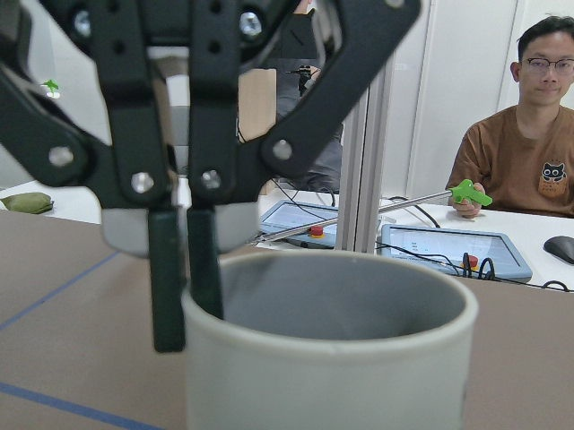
The camera is separated from point (499, 86) by 225.1 cm.
Measured from the camera, point (13, 20) is 11.9 cm away.
Out of point (499, 118) and point (177, 247), closest to the camera is point (177, 247).
The distance from the camera to point (483, 83) is 226.3 cm.
Of point (325, 288) and point (83, 255), the one with the larger depth is point (83, 255).
The straight-line distance between point (177, 247) and point (325, 288) is 6.5 cm.
The actual distance between point (499, 86) and point (13, 20) is close to 254.1 cm.
